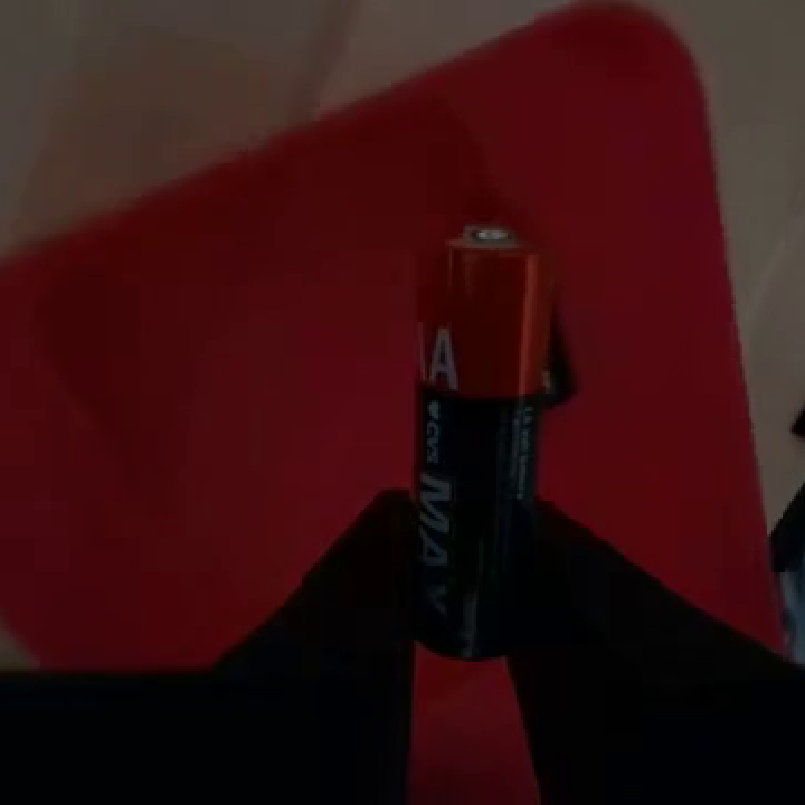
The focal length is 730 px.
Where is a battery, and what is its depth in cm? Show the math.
Position in the image: (488, 287)
Endpoints: (419, 442), (535, 443)
Size in the image = sqrt((535 - 419)^2 + (443 - 442)^2) = 116 px
True size: about 1.2 cm
Depth = focal length * true size / size in the image = 730 * 1.2 / 116 = 7.6 cm
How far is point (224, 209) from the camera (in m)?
0.156
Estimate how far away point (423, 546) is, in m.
0.081
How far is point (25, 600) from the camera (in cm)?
17.4
